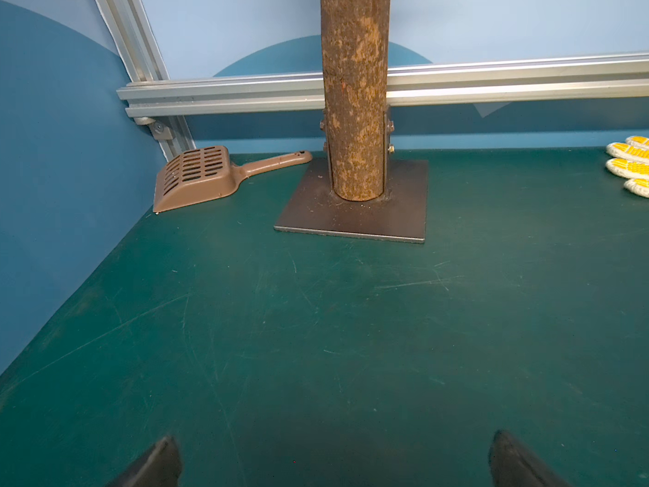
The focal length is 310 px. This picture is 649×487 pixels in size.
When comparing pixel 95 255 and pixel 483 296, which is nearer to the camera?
pixel 483 296

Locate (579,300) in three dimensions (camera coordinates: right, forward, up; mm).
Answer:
(175, 204, -37)

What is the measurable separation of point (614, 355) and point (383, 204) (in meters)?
0.199

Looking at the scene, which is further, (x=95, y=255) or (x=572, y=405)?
(x=95, y=255)

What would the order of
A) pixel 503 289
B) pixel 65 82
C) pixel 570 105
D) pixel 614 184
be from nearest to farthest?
pixel 503 289, pixel 614 184, pixel 65 82, pixel 570 105

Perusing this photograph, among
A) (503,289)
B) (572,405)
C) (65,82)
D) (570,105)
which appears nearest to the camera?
(572,405)

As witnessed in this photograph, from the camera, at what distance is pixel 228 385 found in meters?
0.192

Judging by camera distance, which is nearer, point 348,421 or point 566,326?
point 348,421

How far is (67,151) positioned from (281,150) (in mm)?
232

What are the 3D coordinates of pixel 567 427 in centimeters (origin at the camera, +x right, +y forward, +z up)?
(12.6, 15.2, -8.9)

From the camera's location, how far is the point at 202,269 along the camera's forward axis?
272 mm

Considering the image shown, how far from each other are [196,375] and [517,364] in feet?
0.652

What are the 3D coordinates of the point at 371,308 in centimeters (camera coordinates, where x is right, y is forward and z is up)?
(3.4, 22.0, -4.4)

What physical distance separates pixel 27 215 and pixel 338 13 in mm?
307

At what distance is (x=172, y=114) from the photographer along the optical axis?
0.385 m

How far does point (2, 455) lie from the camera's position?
0.180 m

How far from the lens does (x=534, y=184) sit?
1.001ft

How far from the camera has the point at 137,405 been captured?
0.626 ft

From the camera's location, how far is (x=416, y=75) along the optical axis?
32.7cm

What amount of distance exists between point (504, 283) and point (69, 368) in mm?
312

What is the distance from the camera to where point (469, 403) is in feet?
0.544

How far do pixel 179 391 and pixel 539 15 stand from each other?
456 mm

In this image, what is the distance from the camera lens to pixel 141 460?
79 mm
